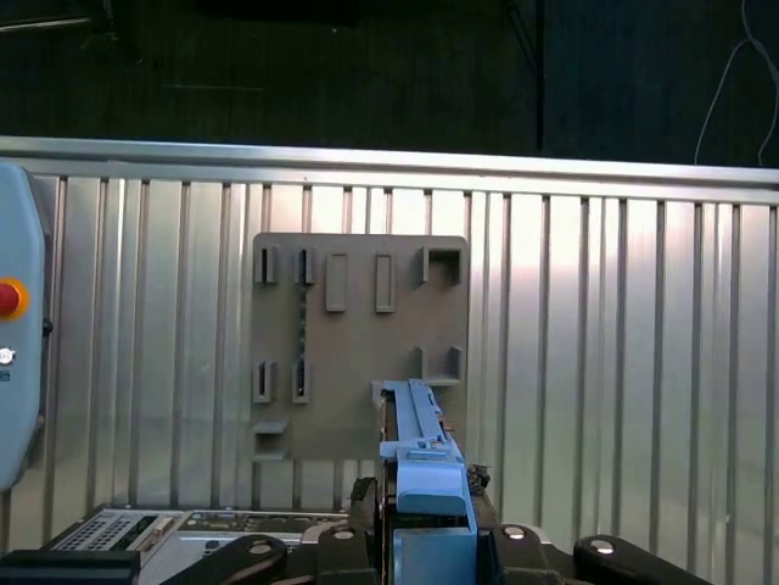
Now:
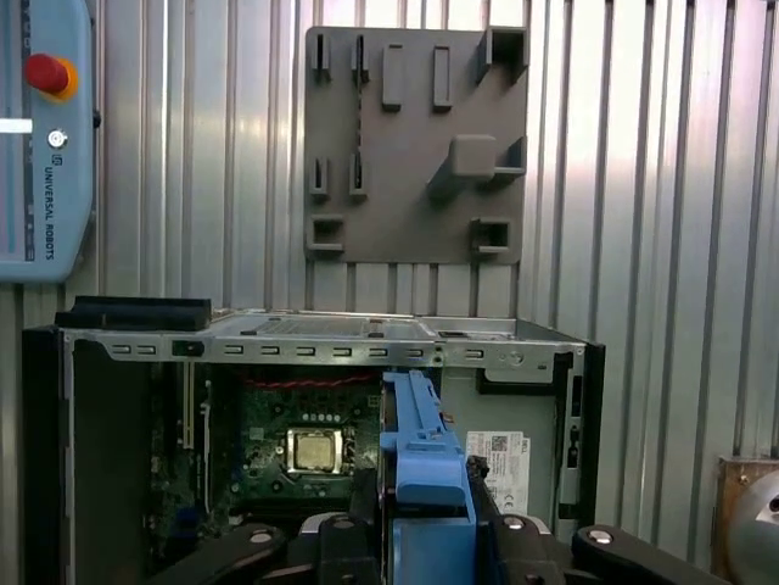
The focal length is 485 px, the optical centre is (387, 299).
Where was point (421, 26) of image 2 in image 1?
[365, 231]
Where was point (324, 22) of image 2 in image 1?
[271, 228]
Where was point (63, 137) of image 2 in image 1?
[12, 353]
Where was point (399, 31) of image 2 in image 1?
[344, 236]
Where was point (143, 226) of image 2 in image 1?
[91, 424]
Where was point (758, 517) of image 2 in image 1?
out of view
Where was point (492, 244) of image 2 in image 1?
hidden
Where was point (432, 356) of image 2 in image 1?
out of view
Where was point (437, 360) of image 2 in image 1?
out of view
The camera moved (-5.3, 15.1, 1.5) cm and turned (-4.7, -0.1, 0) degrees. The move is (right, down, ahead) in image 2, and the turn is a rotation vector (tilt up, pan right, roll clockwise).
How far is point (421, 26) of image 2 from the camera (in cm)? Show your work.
Match in image 1: (365, 231)
Lens distortion: small
With the camera's turn undone = (365, 231) rotated by (4.7, 0.1, 0) degrees = (366, 190)
Parallax in y = 190 - 26 = 164 px
Pixels from centre = 190 - 299 = -109 px
Depth = (focal length * move down - pixels from centre * move ahead) / parallax = (485 * 15.1 - (-109) * 1.5) / 164 = (7323.5 - (-163.5)) / 164 = 7487 / 164 = 45.7 cm
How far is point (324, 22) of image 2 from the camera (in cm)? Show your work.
Match in image 1: (271, 228)
Lens distortion: small
With the camera's turn undone = (271, 228) rotated by (4.7, 0.1, 0) degrees = (270, 187)
Parallax in y = 187 - 22 = 165 px
Pixels from centre = 187 - 299 = -112 px
Depth = (focal length * move down - pixels from centre * move ahead) / parallax = (485 * 15.1 - (-112) * 1.5) / 165 = (7323.5 - (-168)) / 165 = 7491.5 / 165 = 45.4 cm
